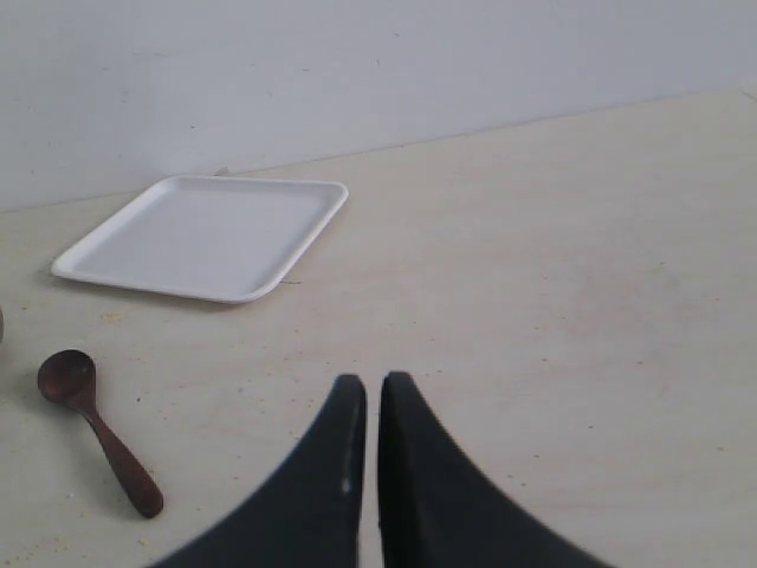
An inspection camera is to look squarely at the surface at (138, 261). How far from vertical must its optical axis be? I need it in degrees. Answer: 1
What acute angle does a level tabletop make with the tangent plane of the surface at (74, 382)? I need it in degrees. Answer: 9
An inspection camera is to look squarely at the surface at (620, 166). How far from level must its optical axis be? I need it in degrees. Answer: 90
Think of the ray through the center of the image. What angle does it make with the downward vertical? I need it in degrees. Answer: 53
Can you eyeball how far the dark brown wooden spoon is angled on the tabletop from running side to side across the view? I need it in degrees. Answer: 43
